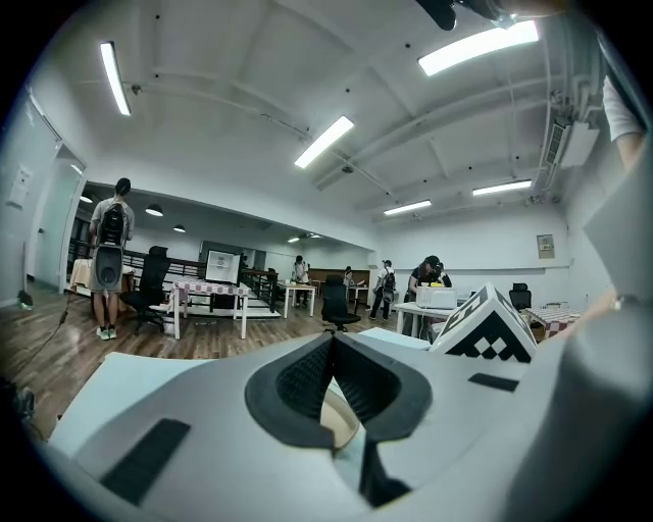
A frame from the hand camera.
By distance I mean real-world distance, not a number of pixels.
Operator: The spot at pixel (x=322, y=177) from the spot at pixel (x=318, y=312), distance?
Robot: 336cm
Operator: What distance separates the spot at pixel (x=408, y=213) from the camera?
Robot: 430cm
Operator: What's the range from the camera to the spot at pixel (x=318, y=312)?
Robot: 385cm
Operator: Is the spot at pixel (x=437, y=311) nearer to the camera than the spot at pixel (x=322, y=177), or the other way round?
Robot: the spot at pixel (x=437, y=311)
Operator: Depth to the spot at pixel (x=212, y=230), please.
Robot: 427cm
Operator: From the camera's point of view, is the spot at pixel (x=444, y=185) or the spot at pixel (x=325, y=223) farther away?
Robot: the spot at pixel (x=325, y=223)
